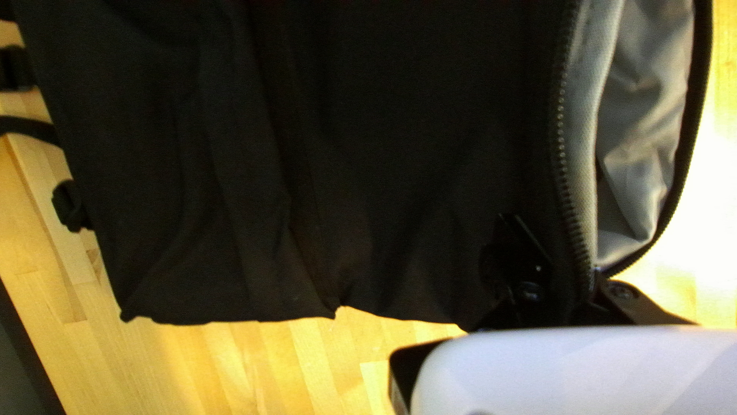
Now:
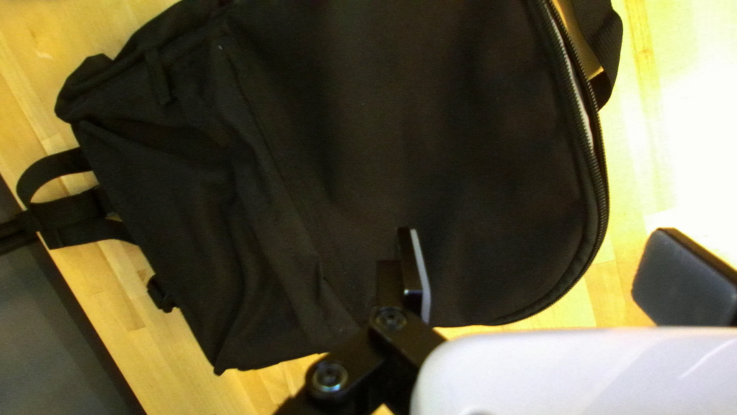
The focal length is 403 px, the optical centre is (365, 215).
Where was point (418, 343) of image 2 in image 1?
on the gripper
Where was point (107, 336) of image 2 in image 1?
[35, 326]
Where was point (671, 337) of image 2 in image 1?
on the gripper
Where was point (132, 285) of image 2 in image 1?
[77, 266]
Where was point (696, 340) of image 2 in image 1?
on the gripper
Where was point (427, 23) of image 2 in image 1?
out of view
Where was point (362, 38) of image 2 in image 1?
out of view
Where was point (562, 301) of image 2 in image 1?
hidden
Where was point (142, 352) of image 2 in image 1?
[77, 350]
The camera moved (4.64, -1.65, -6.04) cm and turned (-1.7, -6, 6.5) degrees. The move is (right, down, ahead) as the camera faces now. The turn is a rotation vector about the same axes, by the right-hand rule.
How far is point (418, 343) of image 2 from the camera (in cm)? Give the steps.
In image 1: it moves with the camera, so can't triangulate
Estimated depth ≈ 9.6 cm
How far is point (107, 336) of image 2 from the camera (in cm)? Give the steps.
In image 1: (35, 326)
Lens distortion: small
Without the rotation = (35, 326) rotated by (1.7, 6, -6.5) degrees = (115, 337)
Parallax in x = 115 - 107 = 8 px, too small to triangulate
Estimated depth ≈ 49.9 cm
